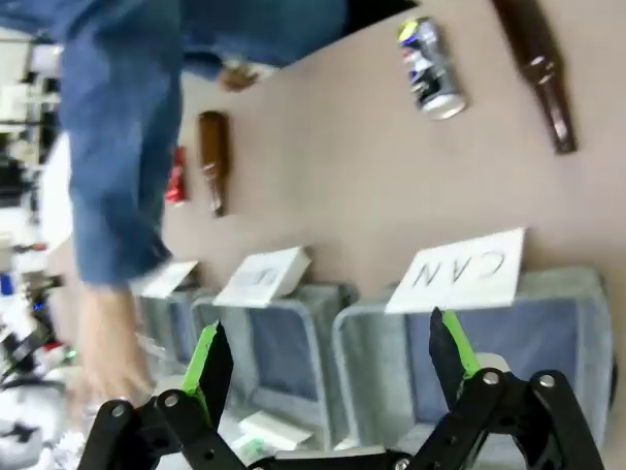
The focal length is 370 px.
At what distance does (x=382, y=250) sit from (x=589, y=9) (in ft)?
1.295

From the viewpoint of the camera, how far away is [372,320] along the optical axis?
1.464 feet

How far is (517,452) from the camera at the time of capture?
0.343 m

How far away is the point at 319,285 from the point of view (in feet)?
1.819

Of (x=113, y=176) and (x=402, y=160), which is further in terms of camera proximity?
(x=402, y=160)

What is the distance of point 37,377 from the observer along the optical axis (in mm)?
613

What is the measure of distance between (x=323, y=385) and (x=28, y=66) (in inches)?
209.86

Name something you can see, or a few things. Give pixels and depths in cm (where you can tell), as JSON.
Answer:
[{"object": "CAN basket", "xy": [566, 282], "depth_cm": 27.1}, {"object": "black can", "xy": [429, 68], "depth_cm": 37.1}, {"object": "red can", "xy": [175, 176]}]

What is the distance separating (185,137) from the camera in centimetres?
78.8

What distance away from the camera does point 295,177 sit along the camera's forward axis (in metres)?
0.573

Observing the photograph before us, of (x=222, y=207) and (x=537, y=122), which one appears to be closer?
(x=537, y=122)

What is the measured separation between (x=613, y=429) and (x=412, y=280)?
1.000 ft

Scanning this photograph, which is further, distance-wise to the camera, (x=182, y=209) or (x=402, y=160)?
(x=182, y=209)

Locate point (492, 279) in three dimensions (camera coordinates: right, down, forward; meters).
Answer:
(0.159, 0.039, 0.307)

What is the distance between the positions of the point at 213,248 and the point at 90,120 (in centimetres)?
45.3

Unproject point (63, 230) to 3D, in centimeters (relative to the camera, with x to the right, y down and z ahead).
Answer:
(-139.3, -2.6, 178.6)

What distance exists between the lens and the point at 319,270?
55.3 cm

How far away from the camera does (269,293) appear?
48.8cm
